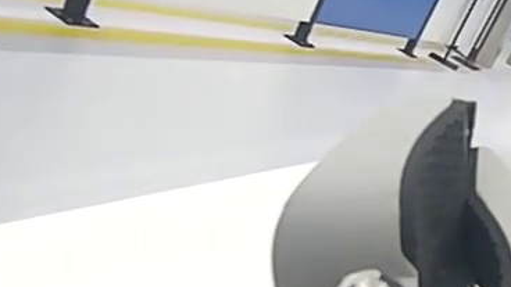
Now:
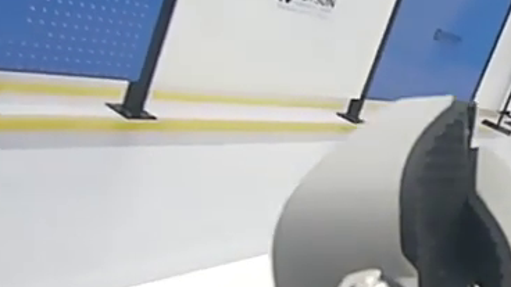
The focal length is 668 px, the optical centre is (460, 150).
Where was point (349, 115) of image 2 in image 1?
[297, 38]
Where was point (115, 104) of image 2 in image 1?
[56, 9]
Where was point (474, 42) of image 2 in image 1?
out of view
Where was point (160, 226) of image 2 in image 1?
[107, 140]
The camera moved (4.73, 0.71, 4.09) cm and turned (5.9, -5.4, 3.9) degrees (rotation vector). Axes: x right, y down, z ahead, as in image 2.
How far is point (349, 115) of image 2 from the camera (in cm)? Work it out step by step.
Same point in image 1: (297, 38)
Lens distortion: small
Corrected for the turn = (297, 38) rotated by (-5.9, 5.4, -3.9) degrees = (359, 118)
Disparity in x = 359 - 349 = 10 px
Pixels from centre = 359 - 460 = -101 px
Depth = (focal length · move right - pixels from centre · move ahead) / disparity = (668 · 4.73 - (-101) · 4.09) / 10 = (3159.64 - (-413.09)) / 10 = 3572.73 / 10 = 357.3 cm
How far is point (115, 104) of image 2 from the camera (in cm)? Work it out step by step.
Same point in image 1: (56, 9)
Lens distortion: too large to triangulate
Depth ≈ 247.8 cm
